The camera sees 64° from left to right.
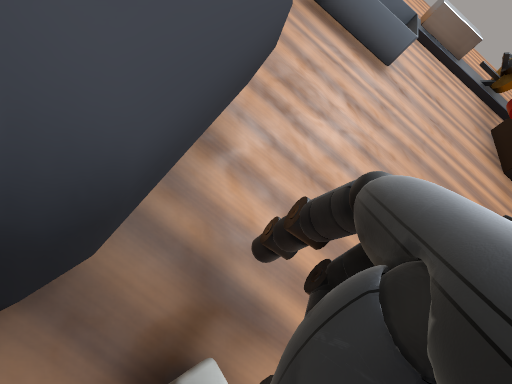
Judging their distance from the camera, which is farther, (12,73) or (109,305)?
(109,305)

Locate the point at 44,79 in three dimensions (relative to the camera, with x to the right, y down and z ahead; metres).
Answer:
(-0.040, -0.021, 0.078)

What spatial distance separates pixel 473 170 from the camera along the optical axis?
1.930 ft

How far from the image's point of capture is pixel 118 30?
3.60 inches

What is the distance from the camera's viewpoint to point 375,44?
0.62 metres

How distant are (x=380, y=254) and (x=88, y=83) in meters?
0.08

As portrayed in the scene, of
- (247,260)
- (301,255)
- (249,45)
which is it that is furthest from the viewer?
(301,255)

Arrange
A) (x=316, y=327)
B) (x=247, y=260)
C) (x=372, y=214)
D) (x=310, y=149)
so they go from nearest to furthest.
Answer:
(x=316, y=327) → (x=372, y=214) → (x=247, y=260) → (x=310, y=149)

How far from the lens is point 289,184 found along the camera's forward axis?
1.016 ft

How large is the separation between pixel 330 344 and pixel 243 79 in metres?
0.14

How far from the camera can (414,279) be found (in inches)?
3.21

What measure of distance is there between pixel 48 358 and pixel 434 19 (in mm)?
967

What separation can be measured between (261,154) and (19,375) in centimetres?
21.0

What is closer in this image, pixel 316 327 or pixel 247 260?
pixel 316 327

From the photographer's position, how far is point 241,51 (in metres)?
0.16

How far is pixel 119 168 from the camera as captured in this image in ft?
0.33

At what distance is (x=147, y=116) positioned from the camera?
103 millimetres

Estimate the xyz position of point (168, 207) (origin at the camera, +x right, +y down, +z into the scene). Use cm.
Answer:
(-4.9, 0.9, 23.0)

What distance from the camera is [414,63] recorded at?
752 millimetres

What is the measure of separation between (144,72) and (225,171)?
176 mm

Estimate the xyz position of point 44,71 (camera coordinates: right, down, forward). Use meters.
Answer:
(-0.040, -0.023, 0.077)

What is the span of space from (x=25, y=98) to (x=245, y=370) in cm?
16.7
